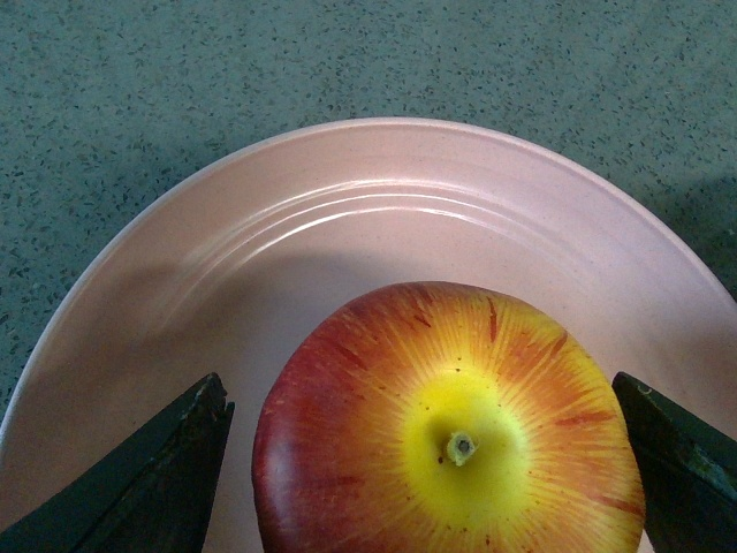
- in terms of distance from the camera, is the apple at (x=461, y=427) farther or closer than the plate at (x=347, y=220)?
- Closer
- Assume the plate at (x=347, y=220) stays where it is. Does the gripper need to move right to align with it?
- No
- In the wrist camera image, does the apple at (x=461, y=427) need to be moved right or left to be at the plate at (x=347, y=220)?
- Left
- To widen the gap from the plate at (x=347, y=220), which vertical direction should the gripper move in the picture?
- Down
- Compared with the plate at (x=347, y=220), is the apple at (x=461, y=427) down or up in the picture?
- Down
